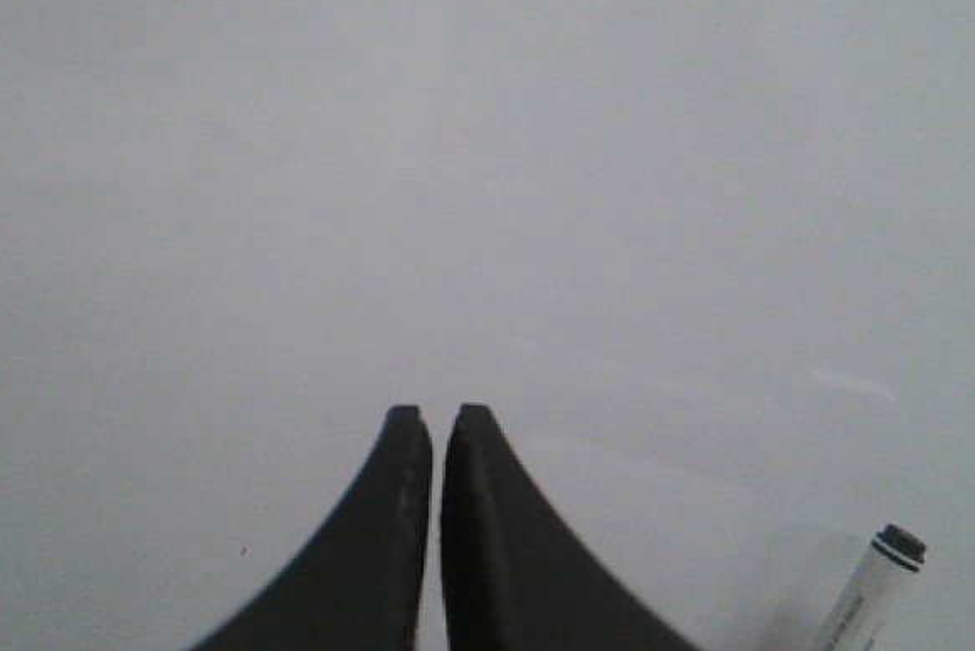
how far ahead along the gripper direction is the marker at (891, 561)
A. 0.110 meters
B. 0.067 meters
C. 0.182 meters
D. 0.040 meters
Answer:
A
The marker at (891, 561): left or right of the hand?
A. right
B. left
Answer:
A
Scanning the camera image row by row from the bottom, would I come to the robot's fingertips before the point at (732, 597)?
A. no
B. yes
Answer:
A
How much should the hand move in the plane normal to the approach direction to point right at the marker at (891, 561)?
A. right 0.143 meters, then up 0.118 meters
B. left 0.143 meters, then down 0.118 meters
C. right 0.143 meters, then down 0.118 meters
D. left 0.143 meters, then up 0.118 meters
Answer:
C
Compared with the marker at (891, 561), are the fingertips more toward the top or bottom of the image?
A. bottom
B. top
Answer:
B
